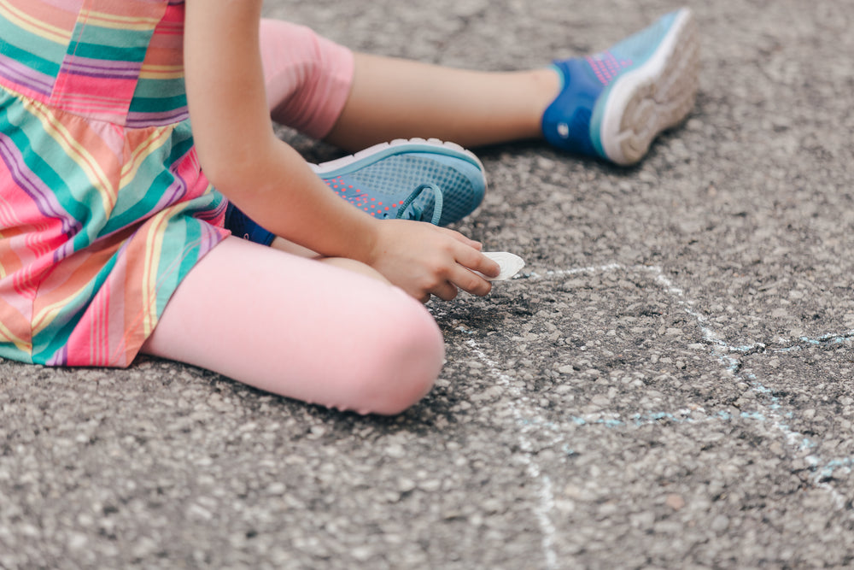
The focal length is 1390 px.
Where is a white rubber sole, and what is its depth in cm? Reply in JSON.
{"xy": [653, 94], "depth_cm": 125.6}
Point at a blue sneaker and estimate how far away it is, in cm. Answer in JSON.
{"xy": [394, 185], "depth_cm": 108.5}
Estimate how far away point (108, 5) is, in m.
0.898
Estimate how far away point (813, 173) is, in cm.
126.0
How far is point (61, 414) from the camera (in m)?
0.914
